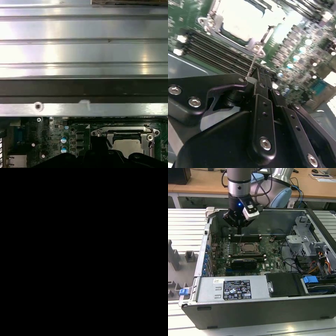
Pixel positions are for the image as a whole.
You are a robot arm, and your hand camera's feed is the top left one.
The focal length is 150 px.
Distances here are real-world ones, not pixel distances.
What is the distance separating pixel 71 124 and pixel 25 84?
0.523ft

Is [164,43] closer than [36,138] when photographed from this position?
No

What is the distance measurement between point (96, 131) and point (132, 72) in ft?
0.385

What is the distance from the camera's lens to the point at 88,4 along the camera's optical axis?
0.819 ft

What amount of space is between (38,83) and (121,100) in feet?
0.136

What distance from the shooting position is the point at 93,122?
0.723ft

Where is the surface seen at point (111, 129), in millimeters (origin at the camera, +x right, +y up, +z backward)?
(41, -68, -218)

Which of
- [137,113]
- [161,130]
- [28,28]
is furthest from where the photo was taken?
[28,28]

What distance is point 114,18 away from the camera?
250 millimetres

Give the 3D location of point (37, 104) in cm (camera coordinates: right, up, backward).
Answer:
(-2.3, -1.0, -7.3)

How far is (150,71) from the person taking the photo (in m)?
0.255

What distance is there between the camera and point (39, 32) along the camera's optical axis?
25.2 centimetres

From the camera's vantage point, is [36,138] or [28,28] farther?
[28,28]

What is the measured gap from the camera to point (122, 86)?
0.072 metres

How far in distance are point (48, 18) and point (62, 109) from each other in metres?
0.221

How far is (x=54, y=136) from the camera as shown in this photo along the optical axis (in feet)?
0.728

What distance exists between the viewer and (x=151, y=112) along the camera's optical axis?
7.2 cm

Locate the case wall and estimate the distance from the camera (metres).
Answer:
(82,109), 0.073 metres
